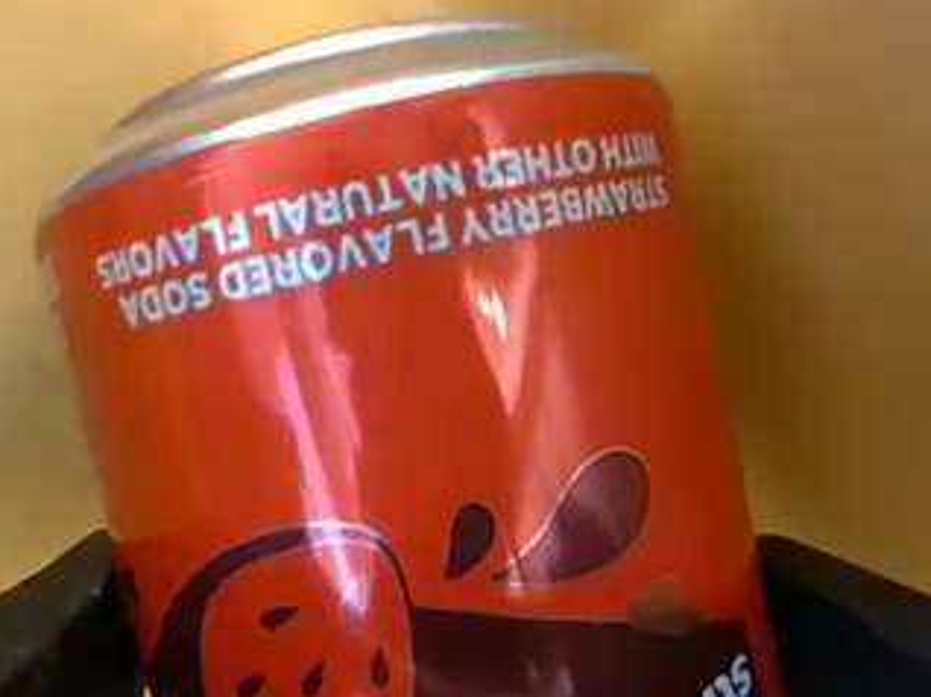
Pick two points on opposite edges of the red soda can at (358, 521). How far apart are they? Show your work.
Physical size ≈ 5.5 cm
Edges: (123, 567), (733, 450)
Size in pixels = √((733 − 123)² + (567 − 450)²) = 621 px
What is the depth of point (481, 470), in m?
0.07
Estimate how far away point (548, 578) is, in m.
0.07
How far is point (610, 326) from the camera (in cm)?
7.6
